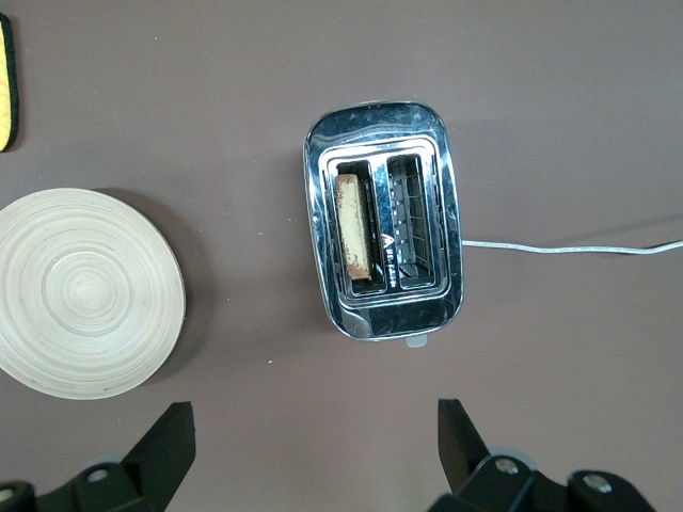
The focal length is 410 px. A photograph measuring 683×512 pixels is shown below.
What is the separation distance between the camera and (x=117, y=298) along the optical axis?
1.972 feet

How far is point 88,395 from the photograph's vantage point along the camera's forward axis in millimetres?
594

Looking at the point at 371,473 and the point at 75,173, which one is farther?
the point at 371,473

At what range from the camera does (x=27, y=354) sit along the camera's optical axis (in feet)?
1.945

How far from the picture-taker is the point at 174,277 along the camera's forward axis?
0.578 meters

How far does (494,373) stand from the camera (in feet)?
2.102

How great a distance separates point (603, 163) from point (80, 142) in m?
0.762

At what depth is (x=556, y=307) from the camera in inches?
24.77

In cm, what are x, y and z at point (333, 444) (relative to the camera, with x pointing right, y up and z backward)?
(-1.7, -29.5, -65.0)

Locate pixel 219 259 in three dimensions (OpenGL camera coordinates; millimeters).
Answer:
(-185, -3, -613)

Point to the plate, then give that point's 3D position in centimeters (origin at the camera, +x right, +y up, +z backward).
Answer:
[86,293], at (-37.7, -5.3, -60.1)

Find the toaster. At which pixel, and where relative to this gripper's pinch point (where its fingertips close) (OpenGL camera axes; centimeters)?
(448, 245), offset (12.1, 7.2, -27.2)

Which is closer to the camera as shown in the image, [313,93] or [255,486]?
[313,93]

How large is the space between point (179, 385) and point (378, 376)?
30.7 centimetres

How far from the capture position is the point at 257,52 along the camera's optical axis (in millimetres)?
577

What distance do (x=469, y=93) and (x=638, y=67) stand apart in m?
0.248

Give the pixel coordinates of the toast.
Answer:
(352,226)

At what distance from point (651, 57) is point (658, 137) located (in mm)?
113

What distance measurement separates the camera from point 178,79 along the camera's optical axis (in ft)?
1.901
